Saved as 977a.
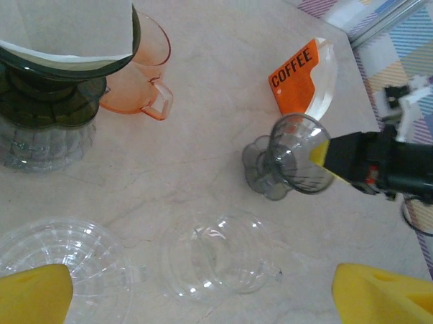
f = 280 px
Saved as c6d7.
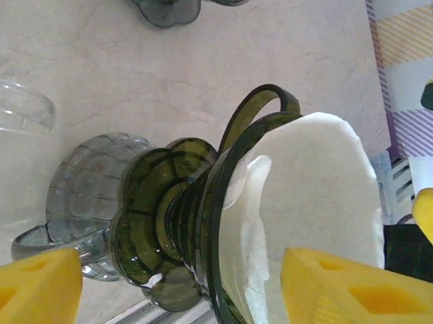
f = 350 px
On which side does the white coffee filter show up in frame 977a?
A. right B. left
B.
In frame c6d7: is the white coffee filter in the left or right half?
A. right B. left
A.
